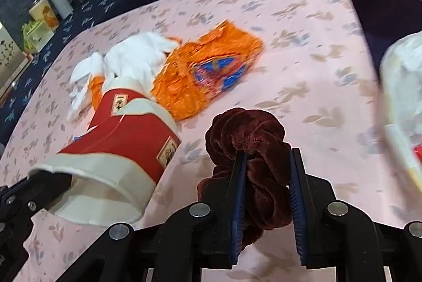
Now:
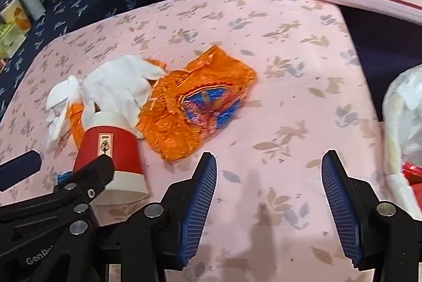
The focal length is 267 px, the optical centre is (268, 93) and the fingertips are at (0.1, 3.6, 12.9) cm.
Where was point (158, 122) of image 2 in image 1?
[170, 86]
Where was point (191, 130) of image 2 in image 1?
[199, 91]
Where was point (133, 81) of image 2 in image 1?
[151, 54]
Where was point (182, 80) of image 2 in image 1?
[195, 51]
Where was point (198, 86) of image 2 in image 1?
[209, 56]
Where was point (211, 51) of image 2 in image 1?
[222, 25]
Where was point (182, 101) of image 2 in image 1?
[192, 67]
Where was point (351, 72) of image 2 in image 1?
[353, 41]
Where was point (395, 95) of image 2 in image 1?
[393, 56]
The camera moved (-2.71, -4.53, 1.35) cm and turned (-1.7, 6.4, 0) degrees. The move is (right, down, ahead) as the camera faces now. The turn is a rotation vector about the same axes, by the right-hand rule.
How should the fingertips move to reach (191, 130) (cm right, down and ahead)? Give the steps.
Match in image 1: (199, 91)
Lens distortion: small
With the camera's turn undone = (199, 91) rotated by (1.7, -6.4, 0) degrees = (166, 83)
Disparity in y = 83 - 130 = -47 px
Pixels from centre = 83 - 93 = -10 px
Depth = (focal length * move down - pixels from centre * move ahead) / disparity = (267 * (-4.53) - (-10) * 1.35) / (-47) = (-1209.51 - (-13.5)) / (-47) = -1196.01 / (-47) = 25.4 cm
Right of the camera: about -7.7 cm
Down from the camera: about 3.7 cm
From the fingertips = (right, down, depth) - fingertips = (-7.7, 3.7, 25.4) - (0.1, 3.6, 12.9) = (-7.8, 0.1, 12.5) cm
If I closed now, would that point be between the fingertips? no
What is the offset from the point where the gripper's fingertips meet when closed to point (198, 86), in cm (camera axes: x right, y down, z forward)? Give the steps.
Match in image 1: (209, 56)
Lens distortion: small
With the camera's turn undone = (209, 56) rotated by (1.7, -6.4, 0) degrees = (176, 47)
Disparity in y = 47 - 86 = -39 px
Pixels from centre = 47 - 93 = -46 px
Depth = (focal length * move down - pixels from centre * move ahead) / disparity = (267 * (-4.53) - (-46) * 1.35) / (-39) = (-1209.51 - (-62.1)) / (-39) = -1147.41 / (-39) = 29.4 cm
Right of the camera: about -8.0 cm
Down from the camera: about -0.8 cm
From the fingertips = (right, down, depth) - fingertips = (-8.0, -0.8, 29.4) - (0.1, 3.6, 12.9) = (-8.1, -4.4, 16.5) cm
If I closed now, would that point be between the fingertips? no
